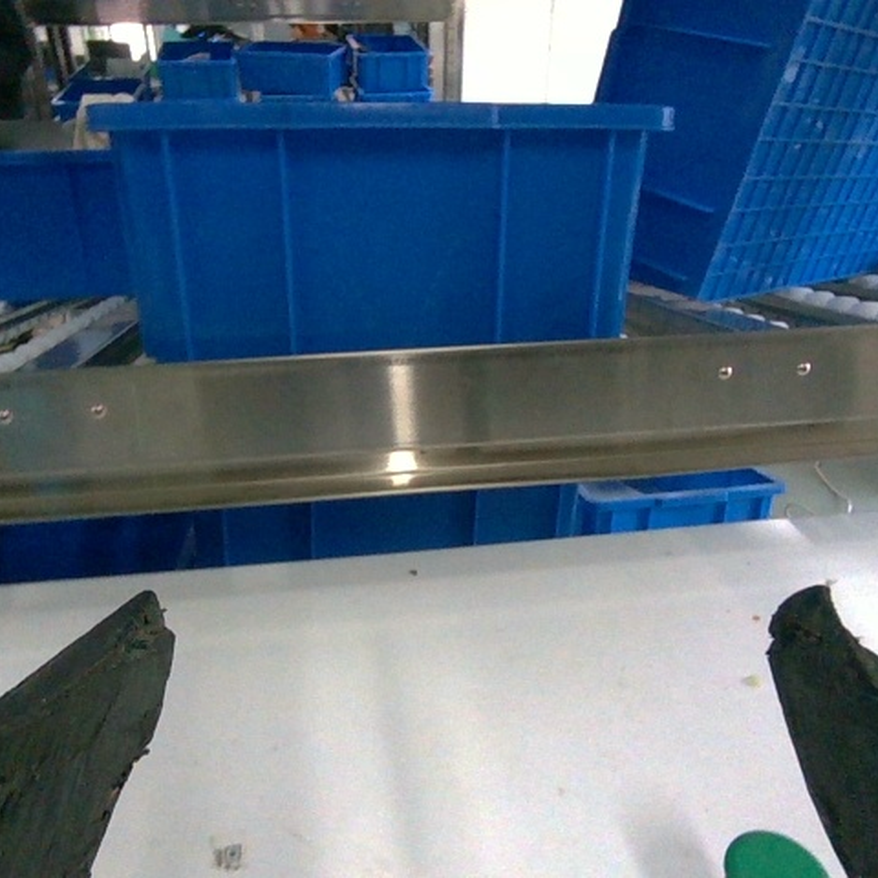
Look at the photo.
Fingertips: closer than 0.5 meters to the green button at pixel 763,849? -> yes
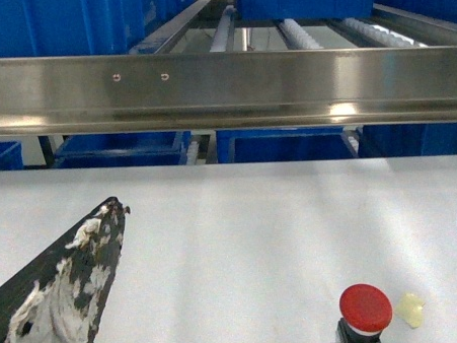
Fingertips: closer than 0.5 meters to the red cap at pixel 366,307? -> yes
